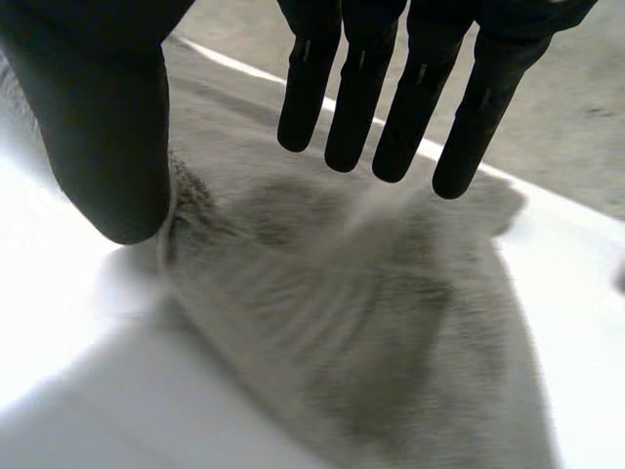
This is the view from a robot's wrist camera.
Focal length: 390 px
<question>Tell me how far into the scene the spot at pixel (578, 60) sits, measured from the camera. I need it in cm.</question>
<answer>45.1 cm</answer>
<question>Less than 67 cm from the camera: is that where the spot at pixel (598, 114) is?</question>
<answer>yes</answer>
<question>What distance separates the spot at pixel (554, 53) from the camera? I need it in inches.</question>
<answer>18.0 in</answer>
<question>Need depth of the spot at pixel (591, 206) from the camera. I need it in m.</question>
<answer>0.495 m</answer>
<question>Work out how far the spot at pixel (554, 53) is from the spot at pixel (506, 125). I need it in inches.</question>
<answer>3.7 in</answer>
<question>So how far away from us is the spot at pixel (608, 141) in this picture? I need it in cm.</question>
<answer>46.7 cm</answer>
